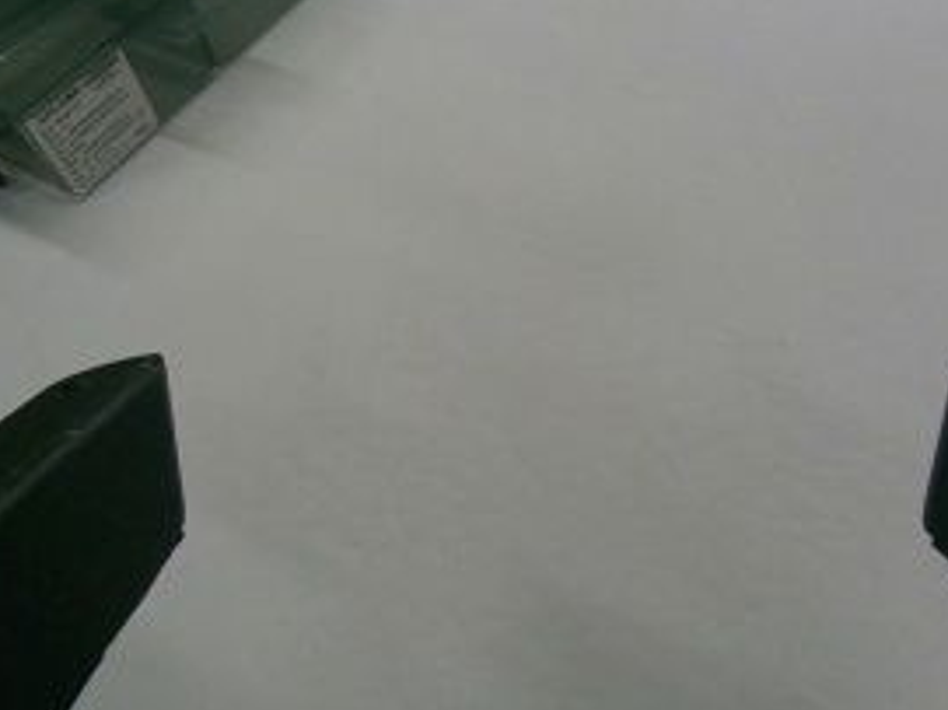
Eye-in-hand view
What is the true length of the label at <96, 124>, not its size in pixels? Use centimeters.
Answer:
3.4 centimetres
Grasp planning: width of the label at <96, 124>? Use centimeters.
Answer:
2.4 centimetres
